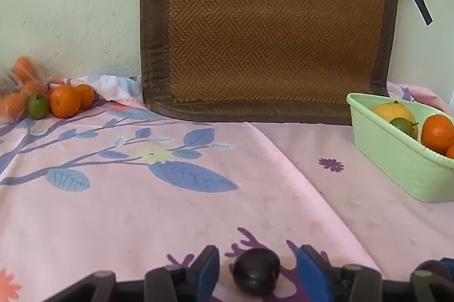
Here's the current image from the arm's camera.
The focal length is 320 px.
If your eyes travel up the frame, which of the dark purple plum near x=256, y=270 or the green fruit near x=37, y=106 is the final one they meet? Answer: the green fruit
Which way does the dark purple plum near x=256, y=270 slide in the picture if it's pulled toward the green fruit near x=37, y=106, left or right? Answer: left
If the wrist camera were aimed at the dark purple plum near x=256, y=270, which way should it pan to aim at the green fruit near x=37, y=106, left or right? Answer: left
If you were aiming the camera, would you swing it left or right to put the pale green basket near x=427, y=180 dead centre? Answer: right
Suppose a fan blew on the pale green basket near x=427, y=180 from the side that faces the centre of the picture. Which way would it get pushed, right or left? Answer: right
